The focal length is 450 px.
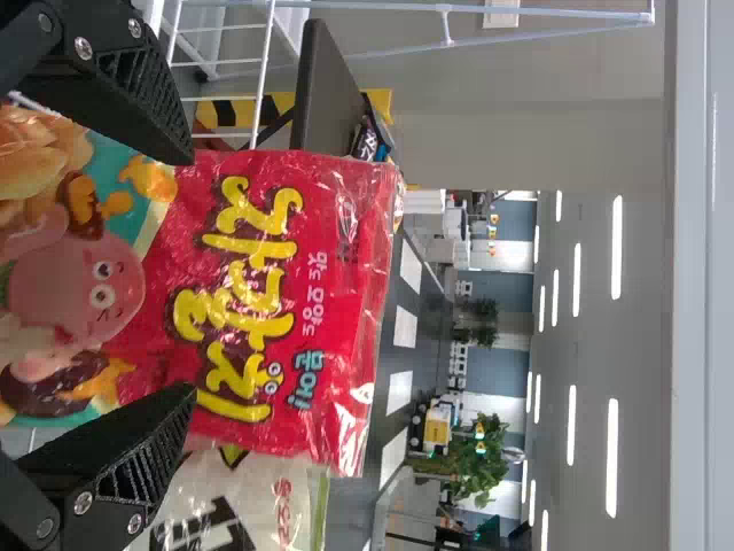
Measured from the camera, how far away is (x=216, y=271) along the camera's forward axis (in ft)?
0.701

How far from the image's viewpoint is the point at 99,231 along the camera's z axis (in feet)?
0.663

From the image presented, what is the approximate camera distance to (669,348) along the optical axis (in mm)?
223

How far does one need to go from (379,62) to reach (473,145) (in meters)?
0.476

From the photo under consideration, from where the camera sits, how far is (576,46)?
142.4cm

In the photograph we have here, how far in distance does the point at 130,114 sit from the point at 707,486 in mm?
277

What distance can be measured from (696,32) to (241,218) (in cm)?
25.9

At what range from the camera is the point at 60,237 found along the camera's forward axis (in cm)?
19.9

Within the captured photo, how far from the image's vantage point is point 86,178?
20.8 cm

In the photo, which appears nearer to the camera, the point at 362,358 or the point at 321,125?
the point at 362,358

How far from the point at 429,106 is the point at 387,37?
0.290 metres

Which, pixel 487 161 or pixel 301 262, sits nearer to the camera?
pixel 301 262

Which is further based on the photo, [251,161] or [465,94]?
[465,94]

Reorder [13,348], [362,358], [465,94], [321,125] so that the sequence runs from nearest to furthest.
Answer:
[13,348] → [362,358] → [321,125] → [465,94]

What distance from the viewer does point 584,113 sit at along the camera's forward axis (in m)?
1.476

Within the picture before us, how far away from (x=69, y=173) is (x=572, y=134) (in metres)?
1.709

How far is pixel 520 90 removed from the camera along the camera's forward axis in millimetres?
1491

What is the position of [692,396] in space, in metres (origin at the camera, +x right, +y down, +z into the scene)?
(0.154, 0.060, 0.216)

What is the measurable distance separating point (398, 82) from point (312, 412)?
159.3 cm

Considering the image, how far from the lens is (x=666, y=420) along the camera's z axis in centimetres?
21.9

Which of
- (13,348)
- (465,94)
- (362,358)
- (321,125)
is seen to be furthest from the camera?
(465,94)

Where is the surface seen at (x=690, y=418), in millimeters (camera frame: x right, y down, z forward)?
(153, 70, 214)

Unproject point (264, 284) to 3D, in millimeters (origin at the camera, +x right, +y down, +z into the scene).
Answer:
(-52, 5, 221)
